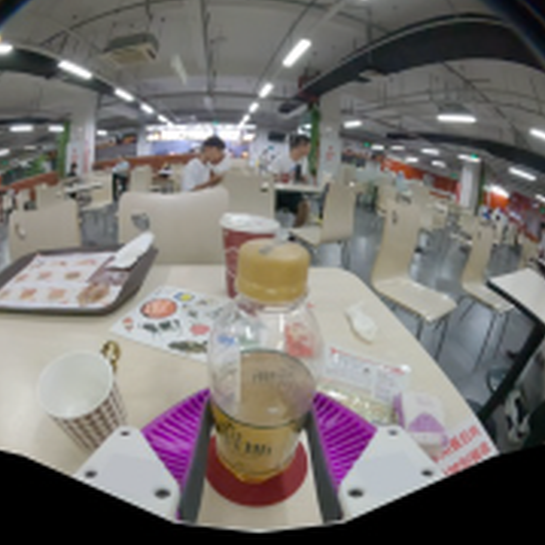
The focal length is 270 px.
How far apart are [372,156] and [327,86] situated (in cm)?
299.0

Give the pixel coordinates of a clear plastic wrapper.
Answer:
(360,321)

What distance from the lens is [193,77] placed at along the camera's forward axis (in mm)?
4702

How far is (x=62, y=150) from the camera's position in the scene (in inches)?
174.71

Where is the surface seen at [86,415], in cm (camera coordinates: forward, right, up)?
(13.8, -13.8, -10.4)

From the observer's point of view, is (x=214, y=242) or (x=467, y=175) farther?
(x=467, y=175)

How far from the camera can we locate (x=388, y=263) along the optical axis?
51.24 inches

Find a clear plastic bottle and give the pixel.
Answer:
[263, 363]

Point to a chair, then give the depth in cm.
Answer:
[187,220], 76.2 cm

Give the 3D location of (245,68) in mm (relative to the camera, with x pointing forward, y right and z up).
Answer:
(4499, -528, 4518)

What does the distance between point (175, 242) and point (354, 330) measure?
59.3cm

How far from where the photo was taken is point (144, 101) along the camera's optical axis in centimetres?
520.7

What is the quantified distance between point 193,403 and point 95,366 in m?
0.144

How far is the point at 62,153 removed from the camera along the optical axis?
4474mm

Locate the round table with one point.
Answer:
[10, 379]

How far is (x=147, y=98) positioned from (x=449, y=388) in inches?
308.52

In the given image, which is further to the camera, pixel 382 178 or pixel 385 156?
pixel 385 156

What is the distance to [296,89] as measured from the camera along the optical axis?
5926mm

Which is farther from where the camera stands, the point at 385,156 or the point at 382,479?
the point at 385,156

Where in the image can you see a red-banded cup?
[232, 248]

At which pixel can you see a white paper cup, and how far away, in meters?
(83,403), 0.187 meters

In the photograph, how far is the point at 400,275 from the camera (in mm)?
1382

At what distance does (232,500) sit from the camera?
0.144m
